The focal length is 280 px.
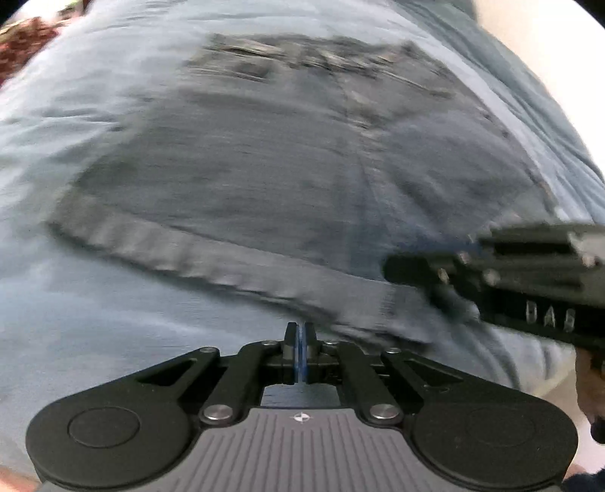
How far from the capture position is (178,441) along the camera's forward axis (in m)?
0.046

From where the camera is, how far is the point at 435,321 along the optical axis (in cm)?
19.1

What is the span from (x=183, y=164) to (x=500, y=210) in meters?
0.318

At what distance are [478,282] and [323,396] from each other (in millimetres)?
111

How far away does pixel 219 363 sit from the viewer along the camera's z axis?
3.60 inches

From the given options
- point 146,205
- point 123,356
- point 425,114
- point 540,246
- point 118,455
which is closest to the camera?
point 118,455

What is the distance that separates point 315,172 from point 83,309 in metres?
0.203

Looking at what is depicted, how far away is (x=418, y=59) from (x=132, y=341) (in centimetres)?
48.3

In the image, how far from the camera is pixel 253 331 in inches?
6.47

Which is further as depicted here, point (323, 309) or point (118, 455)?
point (323, 309)

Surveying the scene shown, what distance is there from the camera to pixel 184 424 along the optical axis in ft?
0.170

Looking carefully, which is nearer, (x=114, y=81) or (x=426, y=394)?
(x=426, y=394)

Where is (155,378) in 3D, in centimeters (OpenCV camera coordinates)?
(-4.7, 3.7, 7.3)

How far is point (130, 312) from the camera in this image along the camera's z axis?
150 mm

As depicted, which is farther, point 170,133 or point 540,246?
point 170,133

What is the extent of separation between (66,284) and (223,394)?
160mm

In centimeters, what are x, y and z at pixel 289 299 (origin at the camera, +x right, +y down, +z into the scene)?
(-0.9, 2.4, 17.8)

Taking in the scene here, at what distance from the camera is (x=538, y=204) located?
0.847 feet

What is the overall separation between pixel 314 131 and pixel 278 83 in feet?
0.282

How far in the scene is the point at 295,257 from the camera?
194mm

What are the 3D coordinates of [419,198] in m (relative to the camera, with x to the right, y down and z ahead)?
(0.103, -0.056, 0.231)

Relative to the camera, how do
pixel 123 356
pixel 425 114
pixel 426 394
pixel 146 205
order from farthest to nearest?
pixel 425 114
pixel 146 205
pixel 123 356
pixel 426 394

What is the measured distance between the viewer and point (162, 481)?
0.034 meters
